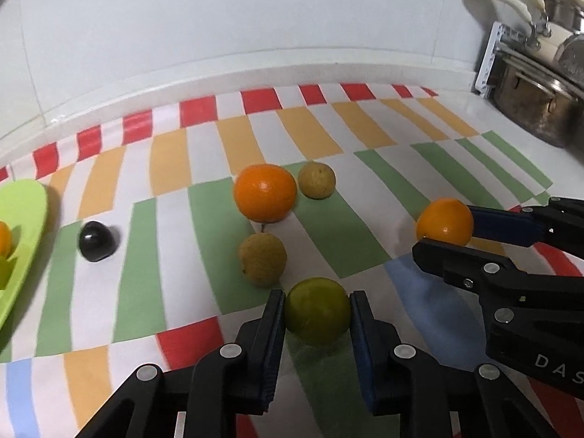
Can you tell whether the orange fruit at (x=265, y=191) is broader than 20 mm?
yep
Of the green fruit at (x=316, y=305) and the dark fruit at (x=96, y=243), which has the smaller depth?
green fruit
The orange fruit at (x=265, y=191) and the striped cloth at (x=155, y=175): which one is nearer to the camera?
orange fruit
